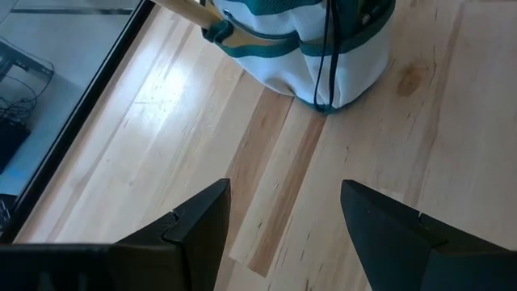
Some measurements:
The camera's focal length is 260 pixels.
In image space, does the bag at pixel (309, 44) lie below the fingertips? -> no
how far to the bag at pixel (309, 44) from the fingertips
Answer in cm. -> about 12.5 cm
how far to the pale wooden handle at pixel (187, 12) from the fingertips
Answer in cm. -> about 18.7 cm
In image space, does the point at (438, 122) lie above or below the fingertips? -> above
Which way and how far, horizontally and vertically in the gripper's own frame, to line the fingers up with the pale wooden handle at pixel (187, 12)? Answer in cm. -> left by 7.2 cm, up by 8.8 cm
